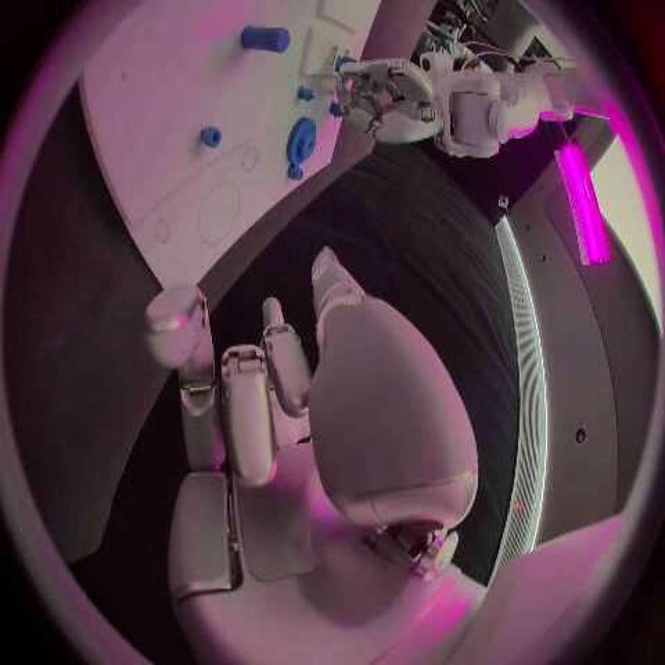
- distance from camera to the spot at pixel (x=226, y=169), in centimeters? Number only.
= 14.9
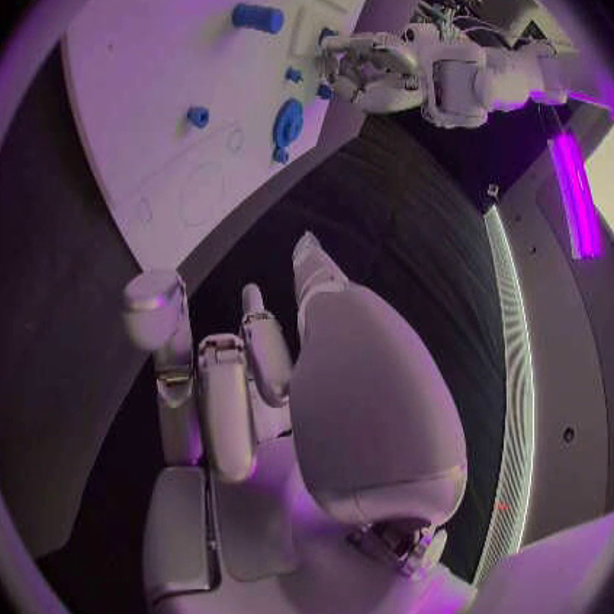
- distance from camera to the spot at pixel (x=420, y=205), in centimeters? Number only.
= 128.9
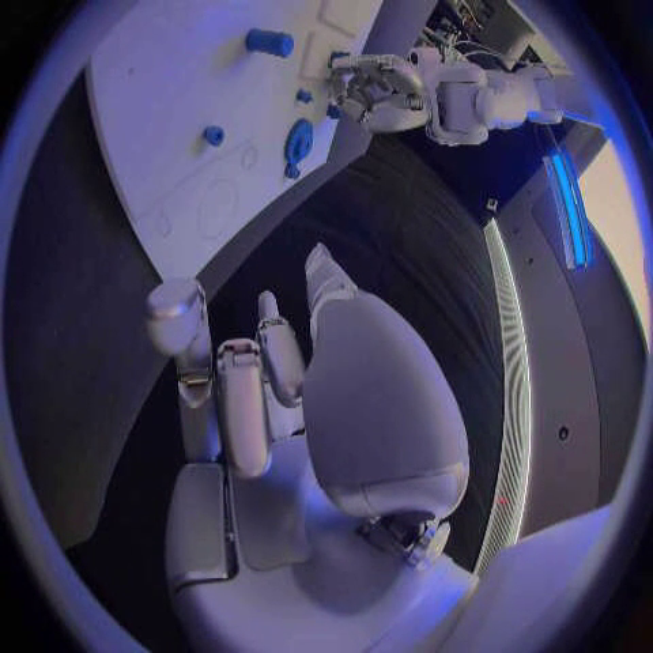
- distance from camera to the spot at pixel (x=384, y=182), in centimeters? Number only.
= 129.1
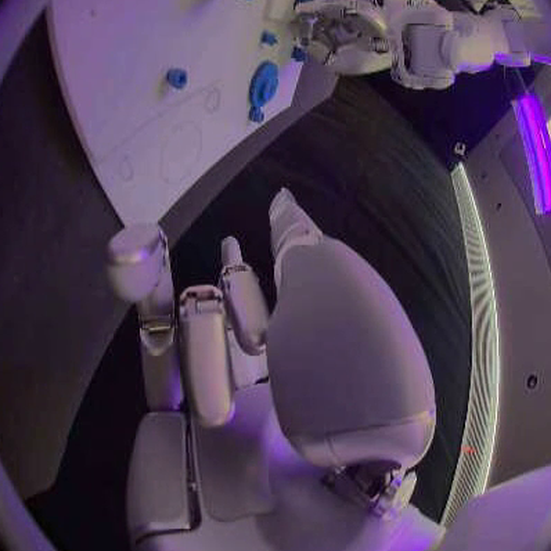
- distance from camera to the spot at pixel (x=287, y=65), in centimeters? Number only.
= 24.8
